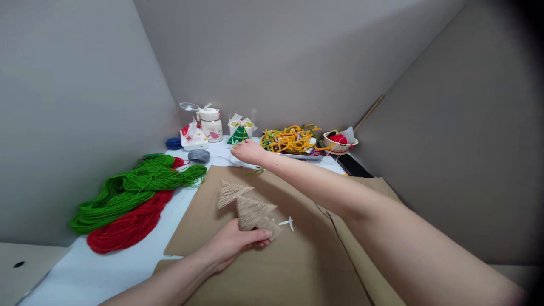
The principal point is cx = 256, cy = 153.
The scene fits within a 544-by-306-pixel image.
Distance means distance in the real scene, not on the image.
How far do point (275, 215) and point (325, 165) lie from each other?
0.335m

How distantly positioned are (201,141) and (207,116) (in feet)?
0.428

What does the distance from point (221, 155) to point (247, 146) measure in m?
0.181

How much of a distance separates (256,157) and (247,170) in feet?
0.468

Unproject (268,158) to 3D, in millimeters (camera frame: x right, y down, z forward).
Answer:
(29, 17, 310)

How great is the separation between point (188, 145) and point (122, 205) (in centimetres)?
30.2

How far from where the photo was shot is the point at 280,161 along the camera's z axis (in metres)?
0.291

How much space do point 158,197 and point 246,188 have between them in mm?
217

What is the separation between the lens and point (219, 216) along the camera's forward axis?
0.315 metres

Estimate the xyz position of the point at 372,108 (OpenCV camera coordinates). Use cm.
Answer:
(46.0, -23.3, 52.1)

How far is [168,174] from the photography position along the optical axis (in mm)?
341

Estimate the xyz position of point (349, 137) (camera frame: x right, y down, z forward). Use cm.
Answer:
(39.5, -8.9, 55.7)

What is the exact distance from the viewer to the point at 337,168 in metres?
0.513

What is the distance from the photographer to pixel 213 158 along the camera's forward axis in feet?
1.647

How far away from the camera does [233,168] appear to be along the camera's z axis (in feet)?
1.482

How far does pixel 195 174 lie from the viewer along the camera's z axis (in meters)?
0.407

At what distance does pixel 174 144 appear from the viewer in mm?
501

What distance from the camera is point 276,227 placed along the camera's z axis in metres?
0.254
